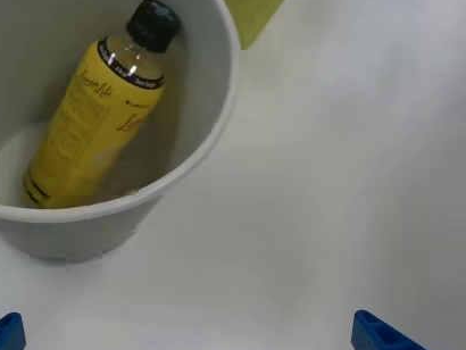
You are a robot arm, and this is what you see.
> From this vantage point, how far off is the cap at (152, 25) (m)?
~0.295 m
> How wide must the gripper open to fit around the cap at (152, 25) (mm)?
~29 mm
